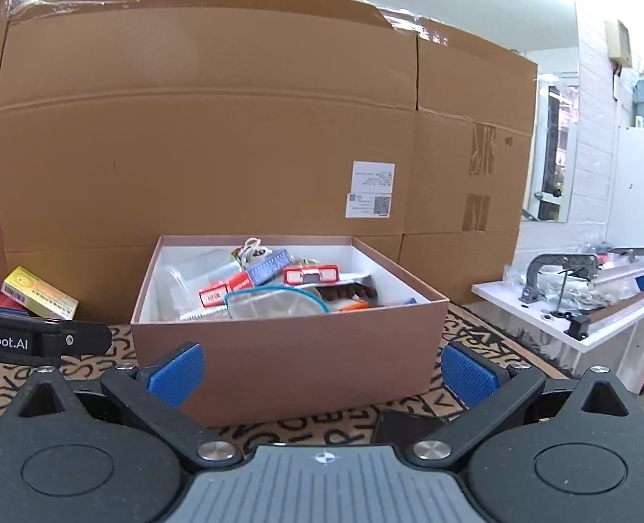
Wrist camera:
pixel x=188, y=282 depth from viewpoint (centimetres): 45
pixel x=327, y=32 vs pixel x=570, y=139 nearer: pixel x=327, y=32
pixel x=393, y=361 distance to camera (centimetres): 40
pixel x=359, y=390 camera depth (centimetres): 40
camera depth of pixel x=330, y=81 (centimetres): 52
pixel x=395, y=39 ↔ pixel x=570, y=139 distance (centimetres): 62
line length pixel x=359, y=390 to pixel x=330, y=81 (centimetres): 44
